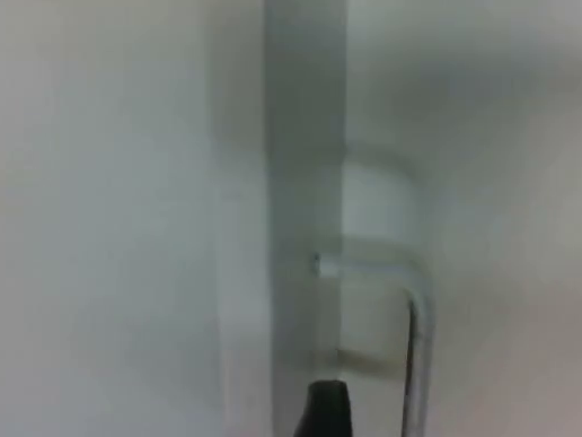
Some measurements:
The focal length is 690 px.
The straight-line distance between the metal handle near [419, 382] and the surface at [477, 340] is 2.2 cm.
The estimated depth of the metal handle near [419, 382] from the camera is 20.3 cm.
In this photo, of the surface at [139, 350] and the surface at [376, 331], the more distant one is the surface at [139, 350].
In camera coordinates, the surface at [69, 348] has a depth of 25.1 cm.
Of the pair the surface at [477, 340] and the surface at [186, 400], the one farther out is the surface at [186, 400].
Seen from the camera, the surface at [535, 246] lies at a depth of 18.2 cm.
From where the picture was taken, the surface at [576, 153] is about 17.2 cm away.
